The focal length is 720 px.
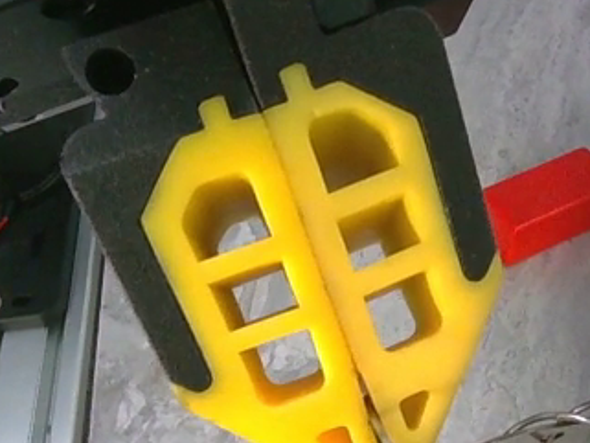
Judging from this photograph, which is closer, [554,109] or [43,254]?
[43,254]

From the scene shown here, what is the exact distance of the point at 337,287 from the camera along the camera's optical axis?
0.328 ft

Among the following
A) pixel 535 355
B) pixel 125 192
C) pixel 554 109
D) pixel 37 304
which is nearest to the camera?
pixel 125 192

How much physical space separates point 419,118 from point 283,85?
19mm

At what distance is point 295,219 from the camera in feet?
0.321

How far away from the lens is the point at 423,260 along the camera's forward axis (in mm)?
101

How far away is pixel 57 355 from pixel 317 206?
0.283 m

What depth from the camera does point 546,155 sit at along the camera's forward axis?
0.381 m

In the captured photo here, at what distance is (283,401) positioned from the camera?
0.336 feet

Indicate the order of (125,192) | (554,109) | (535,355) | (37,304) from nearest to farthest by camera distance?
(125,192) → (535,355) → (37,304) → (554,109)

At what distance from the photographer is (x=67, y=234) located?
0.383 meters

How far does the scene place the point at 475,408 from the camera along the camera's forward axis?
0.297 meters

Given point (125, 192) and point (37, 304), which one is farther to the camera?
point (37, 304)

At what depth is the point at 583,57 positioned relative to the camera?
16.74 inches

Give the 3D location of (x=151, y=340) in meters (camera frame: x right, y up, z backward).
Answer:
(-0.019, -0.016, -0.098)

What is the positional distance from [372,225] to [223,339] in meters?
0.027

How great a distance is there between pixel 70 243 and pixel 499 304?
0.716ft

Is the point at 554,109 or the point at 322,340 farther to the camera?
the point at 554,109

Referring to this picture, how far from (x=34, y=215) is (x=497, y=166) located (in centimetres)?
24.6

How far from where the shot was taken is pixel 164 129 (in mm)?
96

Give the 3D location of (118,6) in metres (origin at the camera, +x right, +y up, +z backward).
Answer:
(-0.023, 0.028, -0.099)

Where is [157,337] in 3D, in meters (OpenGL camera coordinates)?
(-0.018, -0.016, -0.098)

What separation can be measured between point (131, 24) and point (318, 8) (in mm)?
24
